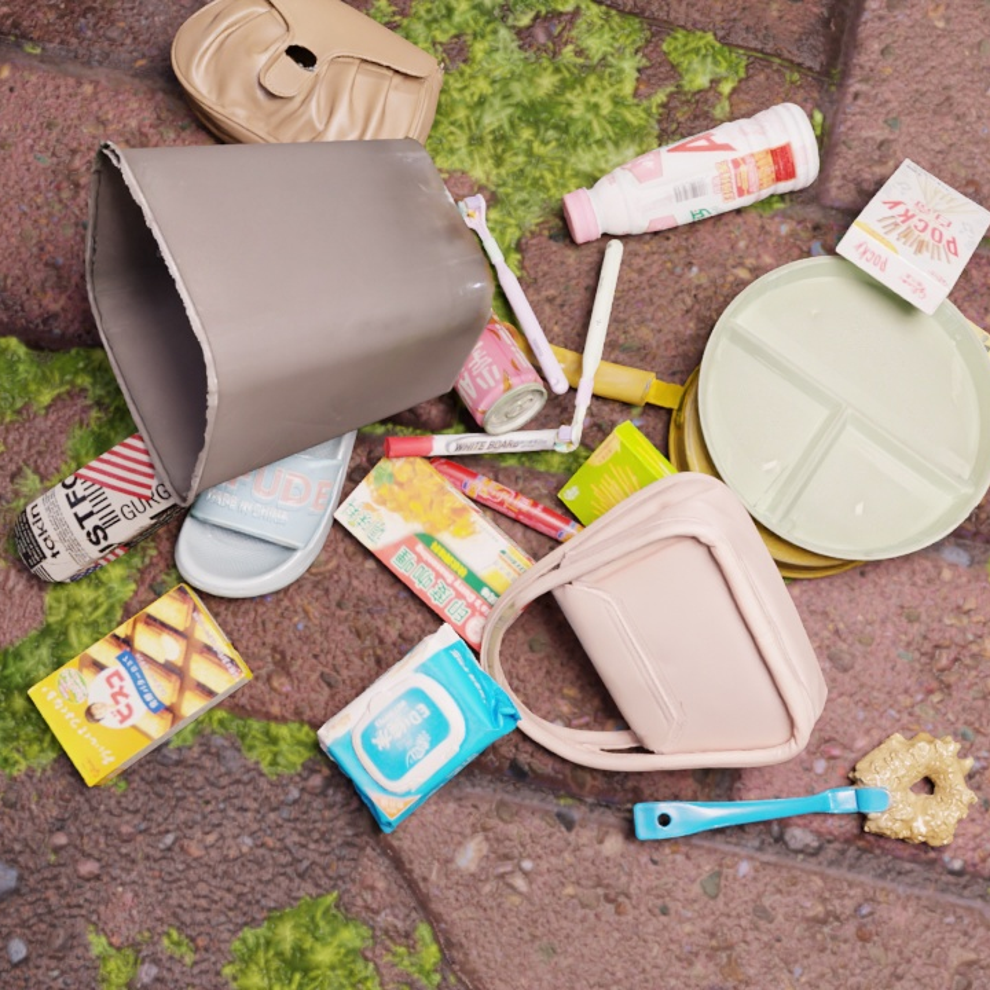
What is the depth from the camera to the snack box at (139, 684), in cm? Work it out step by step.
Opposite edges: (59, 743), (221, 629)
Actual size across the line of sight ≈ 14.8 cm
Size in pixels = √((221 - 59)² + (743 - 629)²) = 198 px
Focal length ≈ 1260 px
Distance from the camera = focal length × actual size / size in pixels = 1260 × 14.8 / 198 = 94.2 cm
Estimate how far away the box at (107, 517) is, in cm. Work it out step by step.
Opposite edges: (22, 563), (157, 475)
Actual size across the line of sight ≈ 12.0 cm
Size in pixels = √((157 - 22)² + (563 - 475)²) = 161 px
Distance from the camera = focal length × actual size / size in pixels = 1260 × 12.0 / 161 = 93.9 cm
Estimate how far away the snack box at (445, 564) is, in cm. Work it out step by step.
Opposite edges: (365, 475), (497, 598)
Actual size across the line of sight ≈ 13.6 cm
Size in pixels = √((497 - 365)² + (598 - 475)²) = 180 px
Distance from the camera = focal length × actual size / size in pixels = 1260 × 13.6 / 180 = 95.2 cm
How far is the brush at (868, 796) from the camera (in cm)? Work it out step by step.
Opposite edges: (634, 805), (968, 811)
Actual size across the line of sight ≈ 24.0 cm
Size in pixels = √((968 - 634)² + (811 - 805)²) = 334 px
Distance from the camera = focal length × actual size / size in pixels = 1260 × 24.0 / 334 = 90.5 cm
